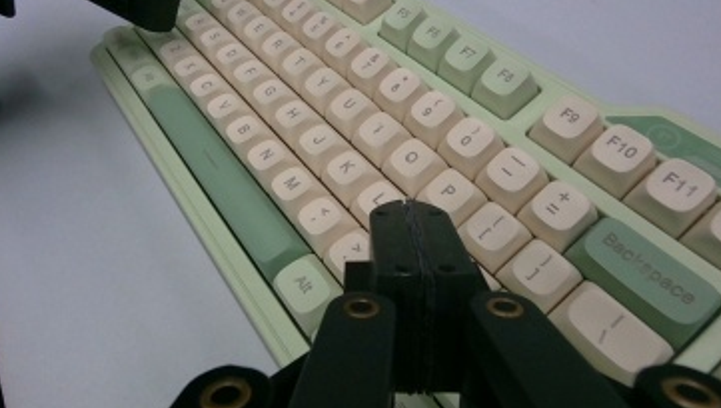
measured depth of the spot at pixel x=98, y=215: 8 inches
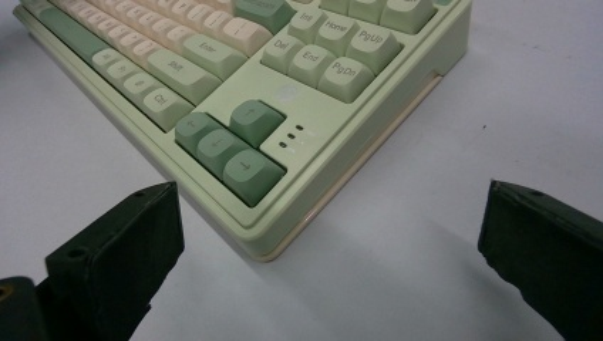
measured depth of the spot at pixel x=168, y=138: 6 inches
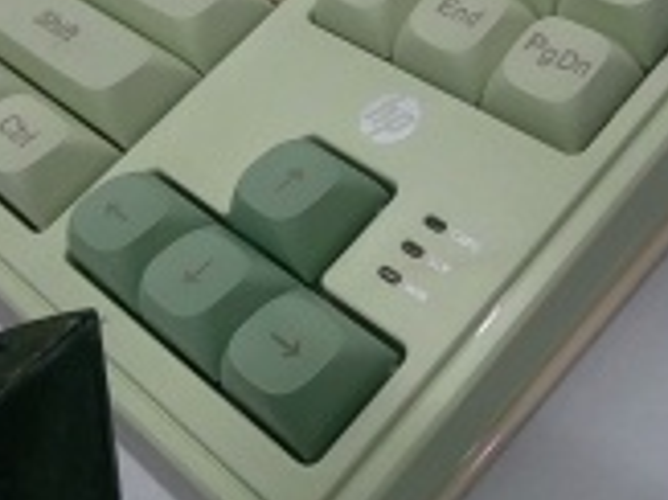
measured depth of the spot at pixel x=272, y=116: 6 inches
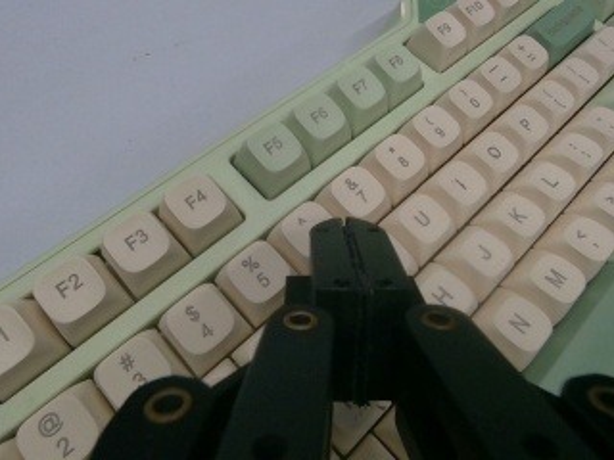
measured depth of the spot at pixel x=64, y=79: 7 inches
